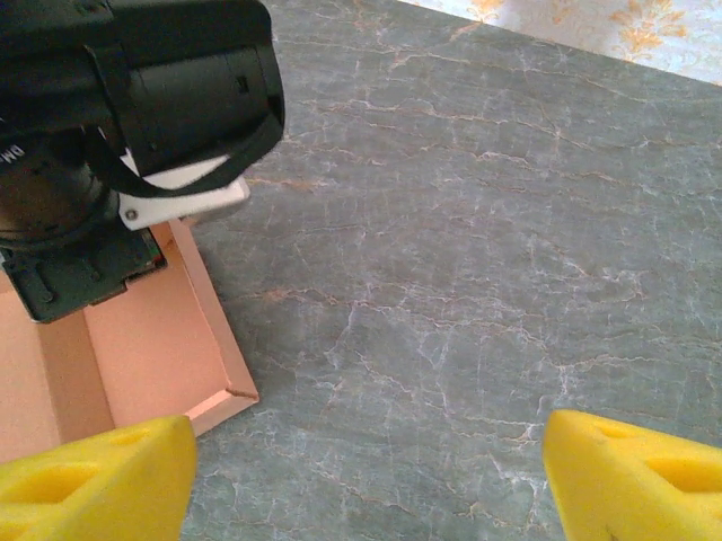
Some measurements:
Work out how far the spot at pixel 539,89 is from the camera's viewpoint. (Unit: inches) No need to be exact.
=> Maybe 15 inches.
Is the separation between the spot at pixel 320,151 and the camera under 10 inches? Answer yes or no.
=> No.
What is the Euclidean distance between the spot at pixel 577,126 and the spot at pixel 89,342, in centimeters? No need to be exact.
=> I get 42 centimeters.
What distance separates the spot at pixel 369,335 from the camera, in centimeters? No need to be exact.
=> Depth: 31 centimeters.
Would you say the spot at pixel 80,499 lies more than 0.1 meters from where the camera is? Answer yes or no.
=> No.
